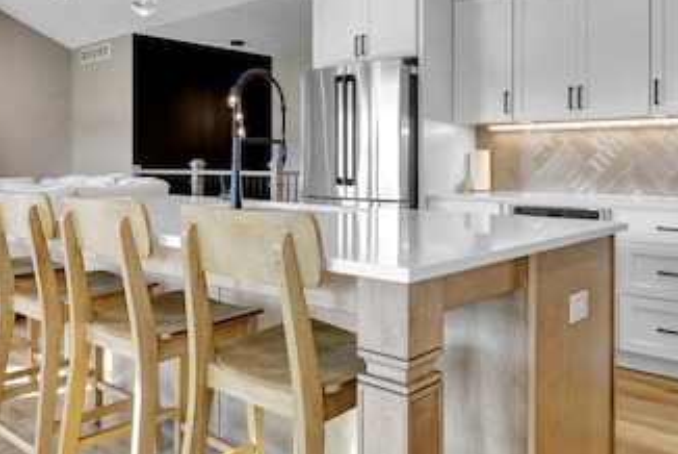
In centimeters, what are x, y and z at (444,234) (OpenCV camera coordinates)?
(31, 2, 191)

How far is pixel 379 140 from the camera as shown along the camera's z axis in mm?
4244

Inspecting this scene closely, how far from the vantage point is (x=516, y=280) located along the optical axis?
1.69 m

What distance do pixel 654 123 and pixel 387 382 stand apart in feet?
9.99

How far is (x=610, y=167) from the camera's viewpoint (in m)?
3.98

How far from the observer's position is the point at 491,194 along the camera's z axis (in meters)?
4.04

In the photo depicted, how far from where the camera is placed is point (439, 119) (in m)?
4.21

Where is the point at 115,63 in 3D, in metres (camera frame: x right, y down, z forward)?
(-3.05, -2.25, 8.87)

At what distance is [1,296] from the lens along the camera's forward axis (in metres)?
2.52

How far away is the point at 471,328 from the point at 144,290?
0.89 m

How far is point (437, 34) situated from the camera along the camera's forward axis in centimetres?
414

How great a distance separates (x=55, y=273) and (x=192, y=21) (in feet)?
18.8

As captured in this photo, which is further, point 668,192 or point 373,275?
point 668,192

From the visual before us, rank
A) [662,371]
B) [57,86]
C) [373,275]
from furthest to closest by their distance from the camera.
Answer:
[57,86] → [662,371] → [373,275]

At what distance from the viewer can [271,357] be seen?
170cm

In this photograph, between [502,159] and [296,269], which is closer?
[296,269]

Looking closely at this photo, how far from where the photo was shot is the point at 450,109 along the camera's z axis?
4.27 meters

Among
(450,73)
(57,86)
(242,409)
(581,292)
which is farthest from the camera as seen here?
(57,86)

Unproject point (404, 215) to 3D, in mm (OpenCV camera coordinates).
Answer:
(255, -51, 2526)

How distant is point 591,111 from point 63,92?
8.30 meters

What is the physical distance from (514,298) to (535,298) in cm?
5

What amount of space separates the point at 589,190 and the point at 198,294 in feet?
10.3

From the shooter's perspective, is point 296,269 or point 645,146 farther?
point 645,146
